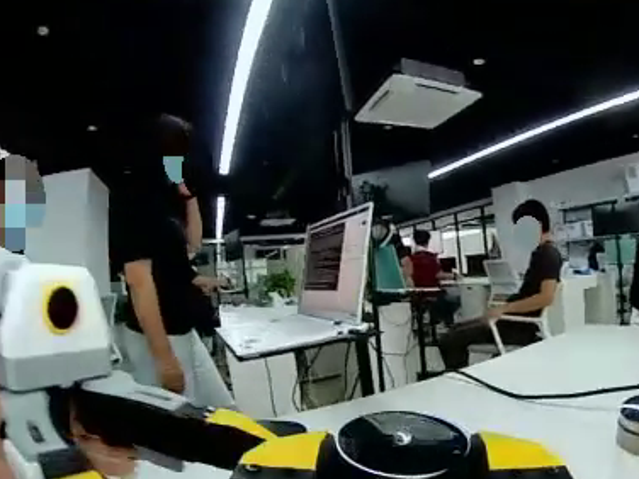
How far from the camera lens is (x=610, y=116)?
340.0 centimetres

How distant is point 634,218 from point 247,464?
3928mm

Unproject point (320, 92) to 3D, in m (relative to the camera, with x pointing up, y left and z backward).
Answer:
(0.290, 0.009, -0.668)

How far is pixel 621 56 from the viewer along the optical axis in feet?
7.209

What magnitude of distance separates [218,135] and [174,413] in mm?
4525

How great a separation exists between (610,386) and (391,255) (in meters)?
1.526

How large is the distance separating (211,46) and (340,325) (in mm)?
2892

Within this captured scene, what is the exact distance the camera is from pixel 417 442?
3.86 inches

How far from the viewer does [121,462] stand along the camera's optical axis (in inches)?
6.32

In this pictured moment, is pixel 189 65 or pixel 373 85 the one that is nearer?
pixel 189 65

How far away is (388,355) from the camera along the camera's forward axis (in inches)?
77.15

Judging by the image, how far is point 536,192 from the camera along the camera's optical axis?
206.84 inches

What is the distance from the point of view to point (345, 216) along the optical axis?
81.7 cm

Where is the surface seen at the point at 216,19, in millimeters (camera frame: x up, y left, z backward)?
(1719, 903, -2366)

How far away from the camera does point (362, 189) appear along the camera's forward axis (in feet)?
6.800

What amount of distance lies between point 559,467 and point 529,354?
79.4 cm

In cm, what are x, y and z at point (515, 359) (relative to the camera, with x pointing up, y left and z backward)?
(-26.8, -43.3, -68.1)

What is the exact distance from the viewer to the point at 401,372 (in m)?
1.921

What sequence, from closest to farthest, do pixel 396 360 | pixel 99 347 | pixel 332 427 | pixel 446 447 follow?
1. pixel 446 447
2. pixel 99 347
3. pixel 332 427
4. pixel 396 360

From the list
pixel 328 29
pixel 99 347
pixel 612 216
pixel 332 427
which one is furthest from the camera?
pixel 612 216

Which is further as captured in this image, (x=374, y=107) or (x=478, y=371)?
(x=374, y=107)

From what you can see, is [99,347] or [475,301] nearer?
[99,347]
